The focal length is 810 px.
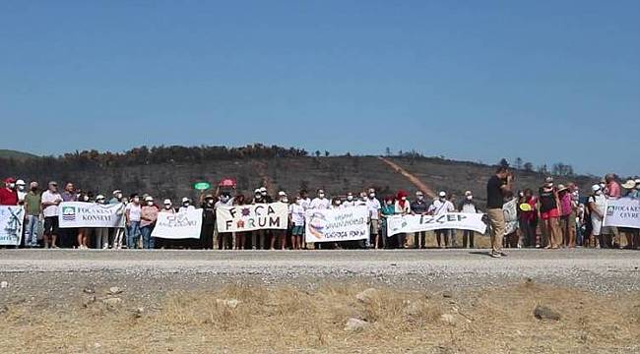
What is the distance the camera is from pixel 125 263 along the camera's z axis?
17250mm

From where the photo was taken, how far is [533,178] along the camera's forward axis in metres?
46.6

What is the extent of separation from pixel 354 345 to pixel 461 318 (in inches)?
86.7

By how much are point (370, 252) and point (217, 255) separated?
12.8ft

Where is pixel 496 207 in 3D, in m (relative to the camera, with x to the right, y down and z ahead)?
(4.02, 0.70, 18.31)

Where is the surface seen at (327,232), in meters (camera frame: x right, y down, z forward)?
(0.21, 1.58, 22.84)

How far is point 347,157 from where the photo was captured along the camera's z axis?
51.9 metres

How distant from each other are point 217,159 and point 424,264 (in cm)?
3634

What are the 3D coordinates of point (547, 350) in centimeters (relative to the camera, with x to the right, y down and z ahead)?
(307, 234, 1085)

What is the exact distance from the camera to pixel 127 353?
35.4 feet

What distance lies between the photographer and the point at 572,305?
523 inches

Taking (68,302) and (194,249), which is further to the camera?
(194,249)

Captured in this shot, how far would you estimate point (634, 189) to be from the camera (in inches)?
866

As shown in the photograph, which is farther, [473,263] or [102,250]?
[102,250]

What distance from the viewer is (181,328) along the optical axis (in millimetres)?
12320

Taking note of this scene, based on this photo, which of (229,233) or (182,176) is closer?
(229,233)

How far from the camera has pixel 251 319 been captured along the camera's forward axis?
1255cm

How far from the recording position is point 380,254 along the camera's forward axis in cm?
1970

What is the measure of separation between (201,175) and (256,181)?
3334 mm

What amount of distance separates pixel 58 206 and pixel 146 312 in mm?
10853

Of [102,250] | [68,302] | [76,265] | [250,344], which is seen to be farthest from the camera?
[102,250]

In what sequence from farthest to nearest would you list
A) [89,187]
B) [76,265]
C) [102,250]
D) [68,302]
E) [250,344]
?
[89,187]
[102,250]
[76,265]
[68,302]
[250,344]

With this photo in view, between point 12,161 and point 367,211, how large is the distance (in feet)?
119
